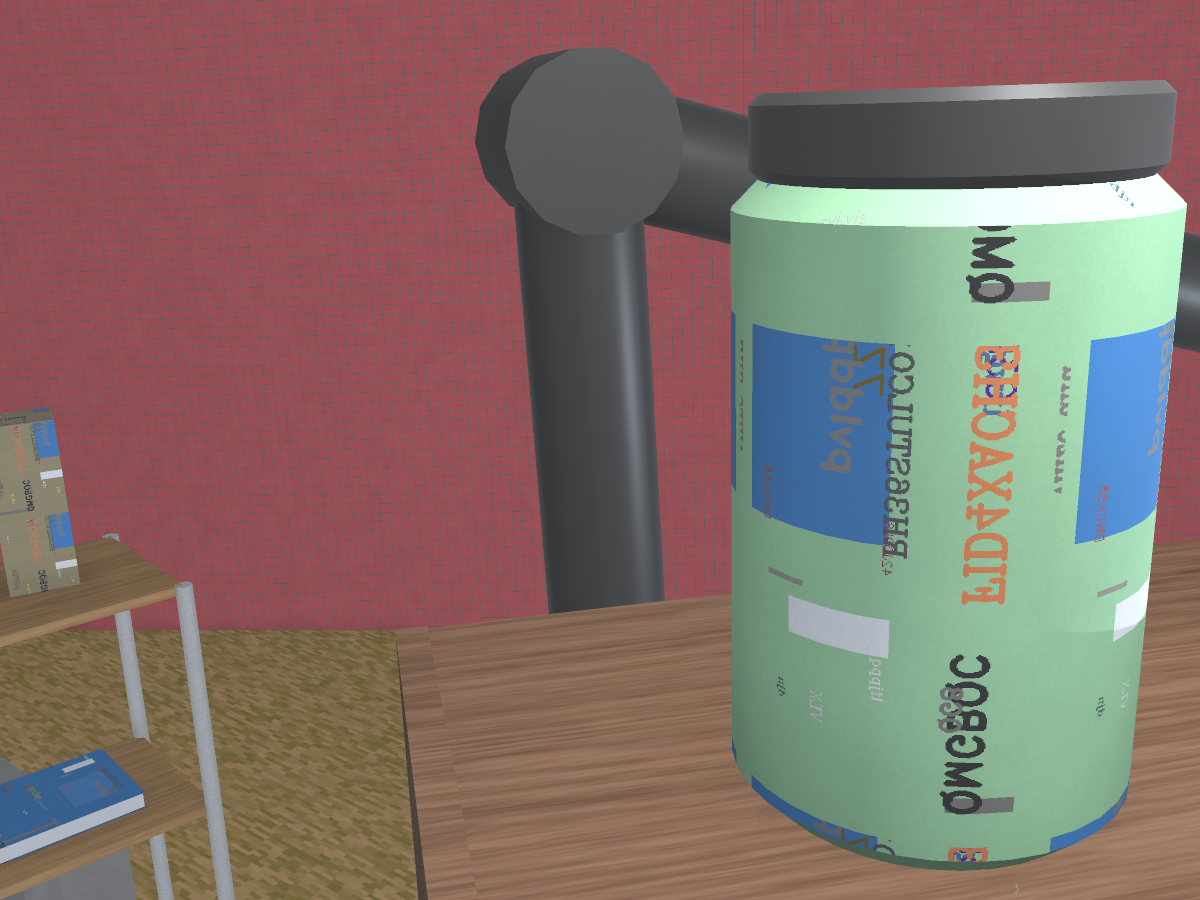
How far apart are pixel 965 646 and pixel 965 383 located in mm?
44

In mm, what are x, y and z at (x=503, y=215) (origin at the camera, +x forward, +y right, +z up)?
(3491, -277, 673)

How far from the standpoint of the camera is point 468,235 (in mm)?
3514

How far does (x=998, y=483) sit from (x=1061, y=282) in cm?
3.2

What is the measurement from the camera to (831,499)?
0.202 metres

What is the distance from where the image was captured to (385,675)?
140.75 inches

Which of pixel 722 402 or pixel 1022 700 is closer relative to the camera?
pixel 1022 700

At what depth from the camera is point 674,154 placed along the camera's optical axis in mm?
429

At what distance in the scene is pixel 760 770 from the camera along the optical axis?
0.758ft

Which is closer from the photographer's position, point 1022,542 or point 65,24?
point 1022,542

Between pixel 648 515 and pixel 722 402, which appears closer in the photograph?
pixel 648 515

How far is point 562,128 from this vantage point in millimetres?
418

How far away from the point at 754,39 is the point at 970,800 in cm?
333.8

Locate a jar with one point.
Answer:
(948,458)

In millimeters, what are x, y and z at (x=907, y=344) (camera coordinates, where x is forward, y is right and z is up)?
(188, 48, 16)

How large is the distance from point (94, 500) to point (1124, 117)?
4.017 m

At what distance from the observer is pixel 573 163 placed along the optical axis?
1.383ft

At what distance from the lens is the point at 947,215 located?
0.600ft
